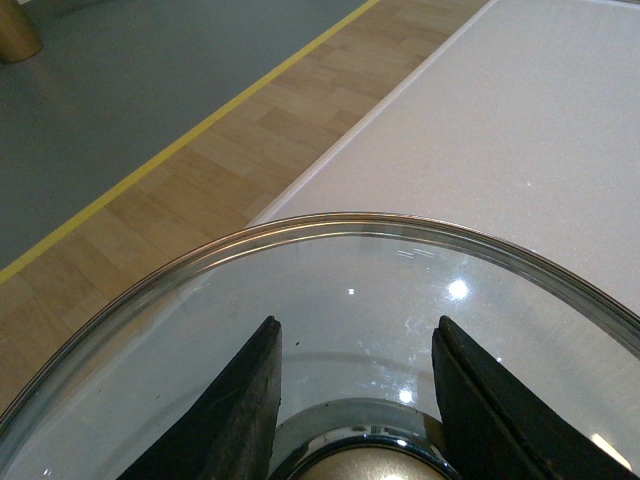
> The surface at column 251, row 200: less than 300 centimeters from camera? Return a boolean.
True
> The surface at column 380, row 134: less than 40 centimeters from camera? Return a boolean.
True
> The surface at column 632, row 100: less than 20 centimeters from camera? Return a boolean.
False
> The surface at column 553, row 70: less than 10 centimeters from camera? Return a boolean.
False
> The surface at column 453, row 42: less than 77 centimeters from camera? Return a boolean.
True
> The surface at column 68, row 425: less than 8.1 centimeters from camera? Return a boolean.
False
